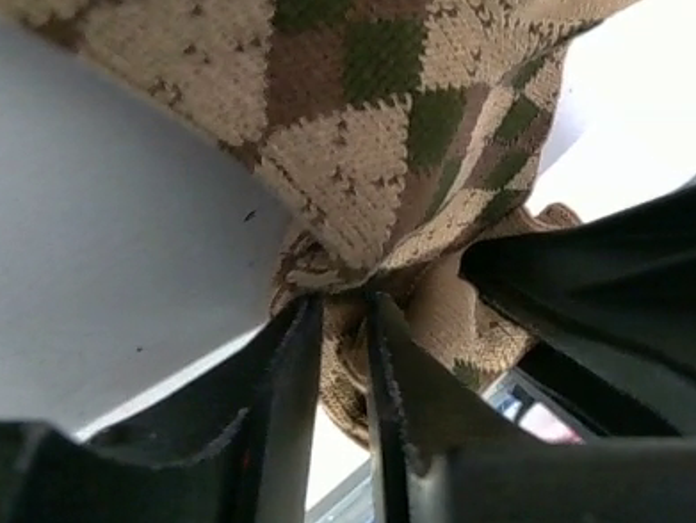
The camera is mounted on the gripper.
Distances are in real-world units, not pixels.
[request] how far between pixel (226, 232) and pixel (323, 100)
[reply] approx 3.8 centimeters
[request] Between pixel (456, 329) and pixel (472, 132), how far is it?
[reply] Close to 5.4 centimeters.
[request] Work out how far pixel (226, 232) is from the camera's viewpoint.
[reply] The camera is 12.0 centimeters from pixel (226, 232).
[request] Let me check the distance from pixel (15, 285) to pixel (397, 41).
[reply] That's roughly 6.1 centimeters.
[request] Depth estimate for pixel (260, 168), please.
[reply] It's roughly 9.3 centimeters from the lens.
